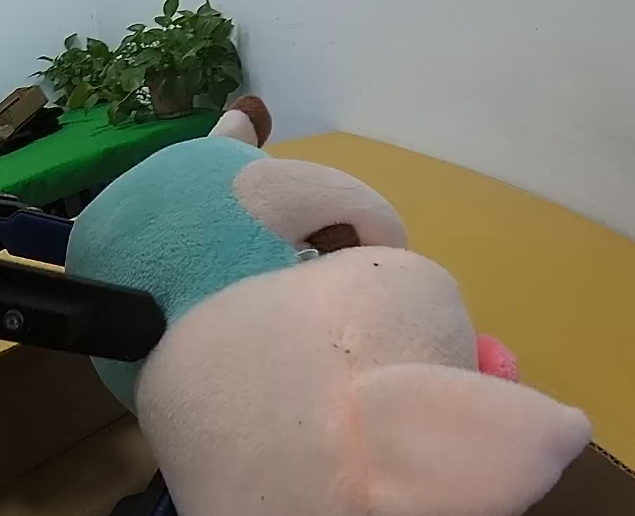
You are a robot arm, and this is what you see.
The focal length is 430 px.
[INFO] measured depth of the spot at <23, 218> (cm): 13
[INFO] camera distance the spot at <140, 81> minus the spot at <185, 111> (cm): -26
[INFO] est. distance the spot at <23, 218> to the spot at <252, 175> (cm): 9
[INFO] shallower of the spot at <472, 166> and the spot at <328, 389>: spot at <328, 389>
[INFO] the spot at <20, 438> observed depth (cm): 18
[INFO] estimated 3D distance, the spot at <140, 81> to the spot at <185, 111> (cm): 26
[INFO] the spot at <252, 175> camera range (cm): 12
